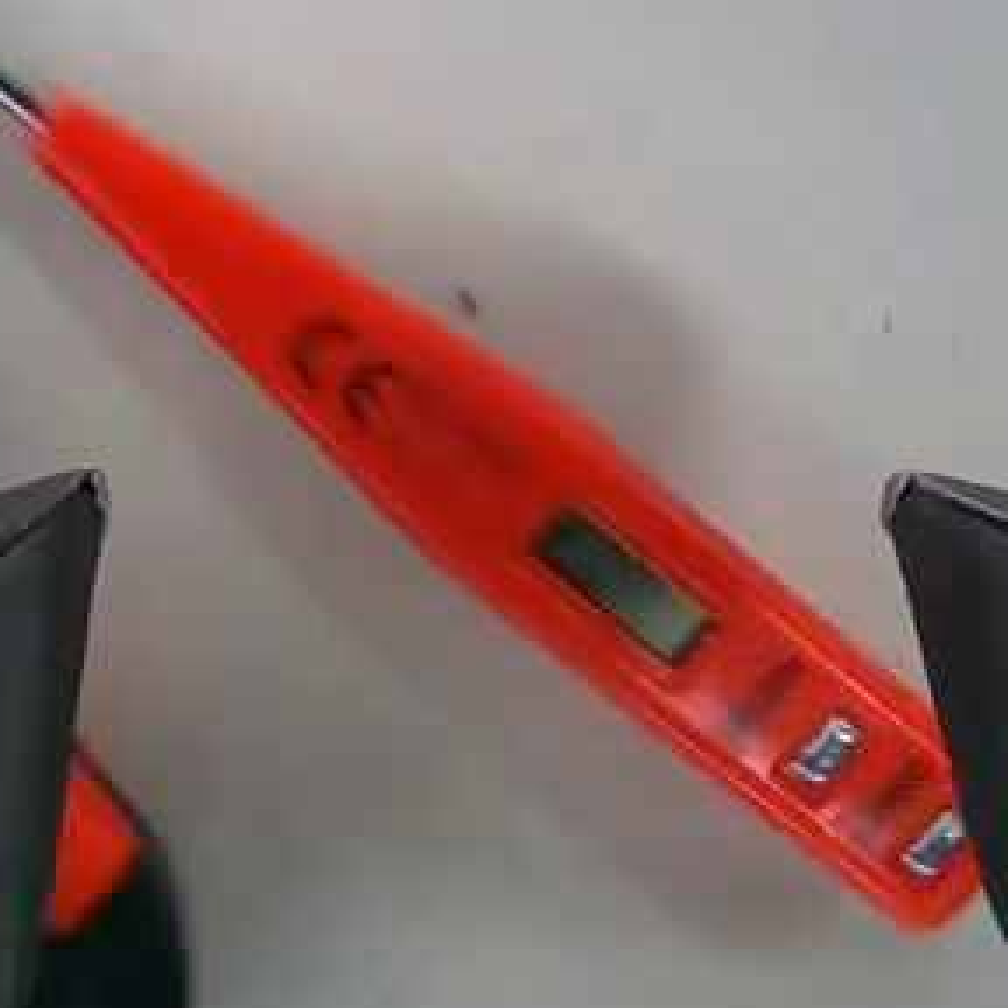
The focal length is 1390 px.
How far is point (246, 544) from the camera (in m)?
0.116
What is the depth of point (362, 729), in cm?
12.0
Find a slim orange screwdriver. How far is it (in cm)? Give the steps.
Pixel: (502, 544)
Opposite edges: (385, 511), (502, 363)
Span in pixels = √((502 − 385)² + (511 − 363)²) = 189 px
True span ≈ 1.5 cm
Depth = focal length × true span / span in pixels = 1390 × 1.5 / 189 = 11.0 cm
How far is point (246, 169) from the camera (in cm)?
11.0
